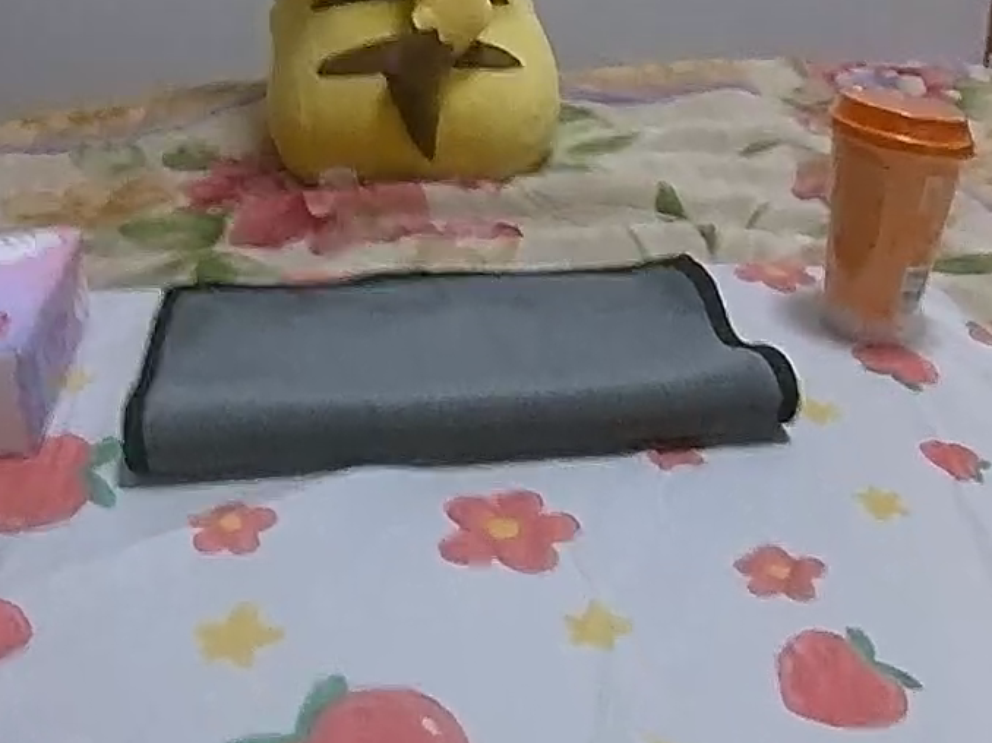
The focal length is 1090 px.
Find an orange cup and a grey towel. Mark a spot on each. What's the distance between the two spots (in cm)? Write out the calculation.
Orange cup: pixel (897, 145), depth ≈ 49.8 cm
Grey towel: pixel (385, 370), depth ≈ 50.6 cm
Offset across the image ≈ 29.1 cm
Depth offset = 50.6 − 49.8 = 0.8 cm
Distance = √(offset across the image² + depth offset²) = √(29.1² + 0.8²) = 29.1 cm
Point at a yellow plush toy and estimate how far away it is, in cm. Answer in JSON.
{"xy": [410, 59], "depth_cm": 74.1}
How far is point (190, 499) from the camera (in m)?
0.448
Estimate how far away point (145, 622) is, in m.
0.385
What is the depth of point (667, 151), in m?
0.908
